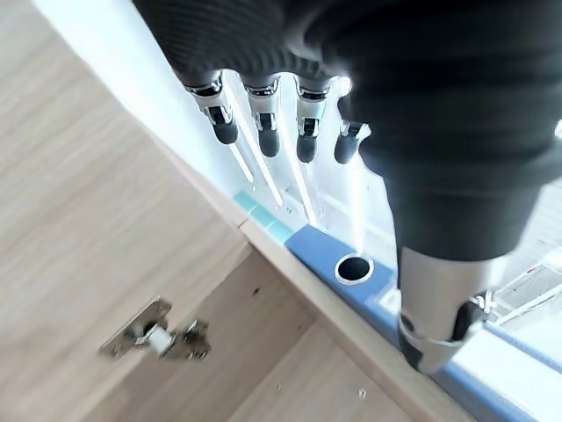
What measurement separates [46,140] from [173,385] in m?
0.233

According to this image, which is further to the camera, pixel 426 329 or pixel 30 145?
pixel 30 145

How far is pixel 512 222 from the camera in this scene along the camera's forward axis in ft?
0.188

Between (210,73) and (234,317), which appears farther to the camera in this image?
(234,317)

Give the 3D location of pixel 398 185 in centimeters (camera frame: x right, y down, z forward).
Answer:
(2.4, -0.9, 6.1)

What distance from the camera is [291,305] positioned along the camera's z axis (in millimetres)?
345

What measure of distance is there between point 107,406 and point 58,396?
4.2cm

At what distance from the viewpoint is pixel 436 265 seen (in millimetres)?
68

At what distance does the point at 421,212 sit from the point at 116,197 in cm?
17.6

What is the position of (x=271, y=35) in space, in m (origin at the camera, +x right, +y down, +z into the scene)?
(-0.004, -0.042, 0.061)

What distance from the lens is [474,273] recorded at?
0.066 meters

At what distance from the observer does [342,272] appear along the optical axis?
0.756 feet

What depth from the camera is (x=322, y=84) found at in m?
0.122

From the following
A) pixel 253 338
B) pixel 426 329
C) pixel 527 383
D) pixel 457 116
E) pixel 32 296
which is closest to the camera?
pixel 457 116

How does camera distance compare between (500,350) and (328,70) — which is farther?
(500,350)

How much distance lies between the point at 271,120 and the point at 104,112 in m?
0.093

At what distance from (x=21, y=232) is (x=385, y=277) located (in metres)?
0.230

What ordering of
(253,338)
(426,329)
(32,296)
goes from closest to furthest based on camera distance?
1. (426,329)
2. (32,296)
3. (253,338)

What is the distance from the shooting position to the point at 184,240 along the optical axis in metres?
0.208

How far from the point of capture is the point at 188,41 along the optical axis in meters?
0.068

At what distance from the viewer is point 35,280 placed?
0.164 metres

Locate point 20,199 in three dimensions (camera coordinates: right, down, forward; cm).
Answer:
(-14.2, -1.5, 14.6)
